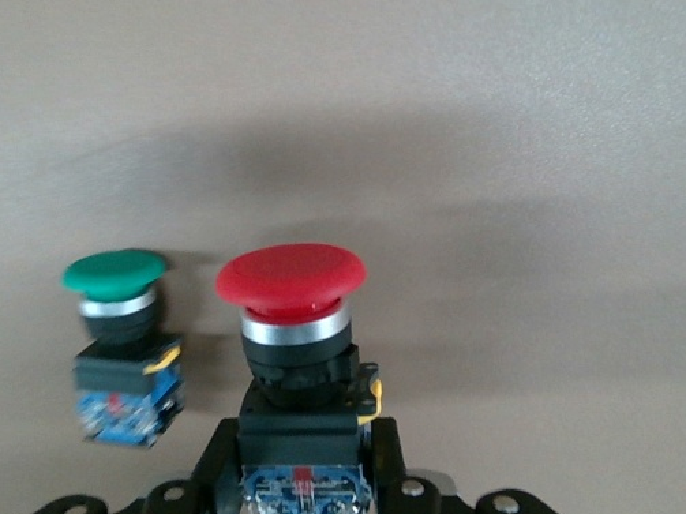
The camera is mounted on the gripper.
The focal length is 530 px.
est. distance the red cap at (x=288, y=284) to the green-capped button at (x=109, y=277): 103 mm
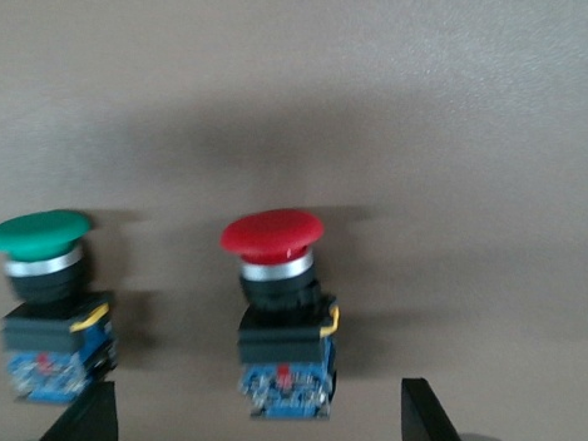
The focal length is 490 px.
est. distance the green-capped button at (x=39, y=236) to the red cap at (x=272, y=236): 95 mm
